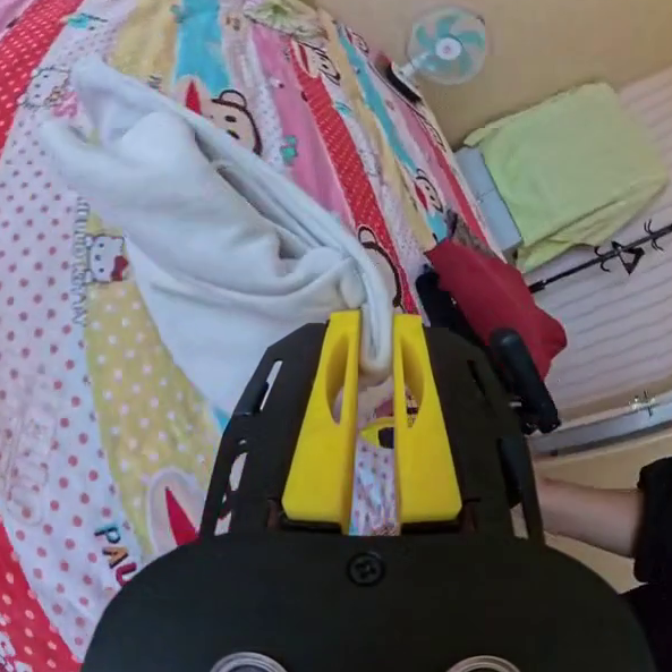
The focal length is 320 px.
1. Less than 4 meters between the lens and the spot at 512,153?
yes
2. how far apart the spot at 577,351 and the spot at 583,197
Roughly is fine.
1.2 meters
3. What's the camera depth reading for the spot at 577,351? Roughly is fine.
2.0 meters
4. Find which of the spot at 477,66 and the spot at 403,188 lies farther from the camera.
the spot at 477,66
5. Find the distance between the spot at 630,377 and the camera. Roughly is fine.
1.7 meters
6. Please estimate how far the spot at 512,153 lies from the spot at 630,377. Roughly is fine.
1.9 meters
